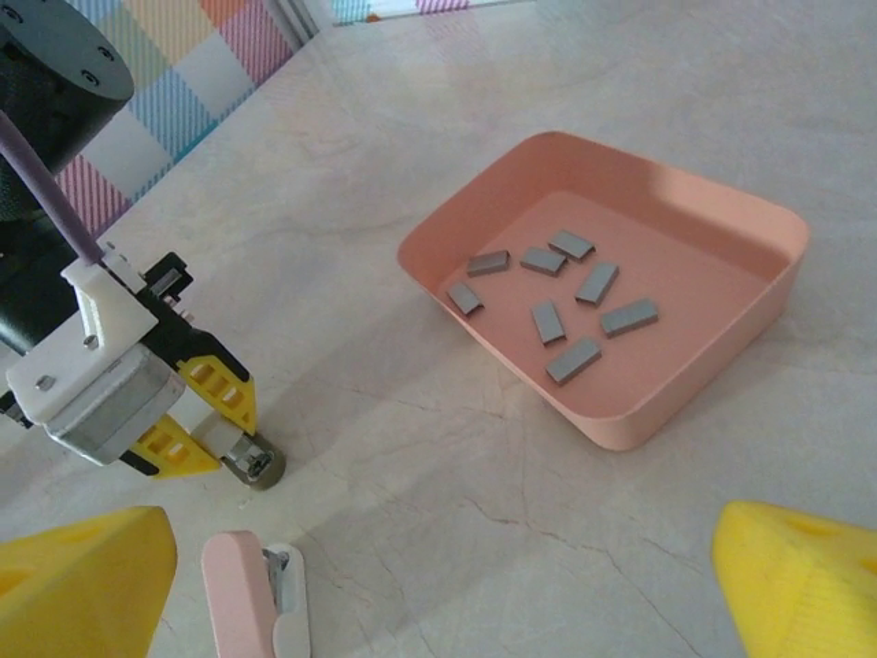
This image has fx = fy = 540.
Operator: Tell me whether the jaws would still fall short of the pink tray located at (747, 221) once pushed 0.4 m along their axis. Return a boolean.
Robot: false
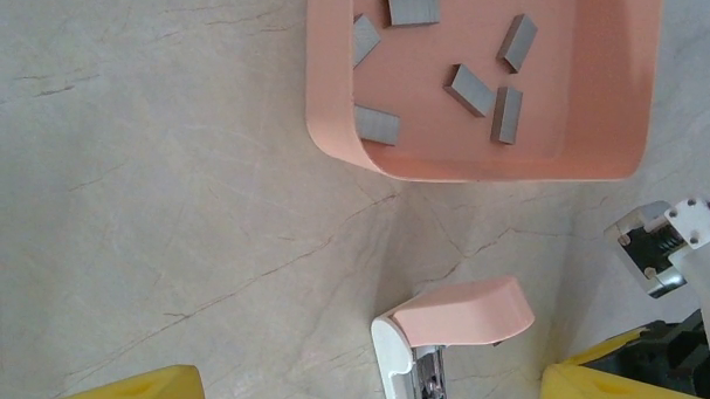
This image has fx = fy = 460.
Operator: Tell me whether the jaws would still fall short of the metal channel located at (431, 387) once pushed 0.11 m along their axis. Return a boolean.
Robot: false
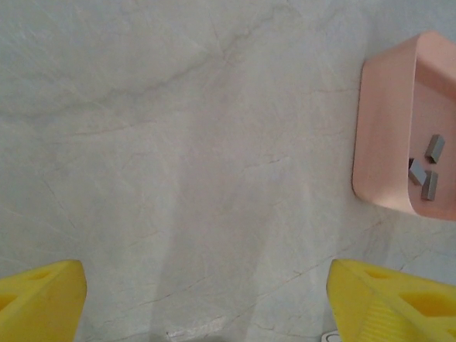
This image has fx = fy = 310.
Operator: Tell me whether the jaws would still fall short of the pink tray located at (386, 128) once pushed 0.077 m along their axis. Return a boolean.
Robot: true
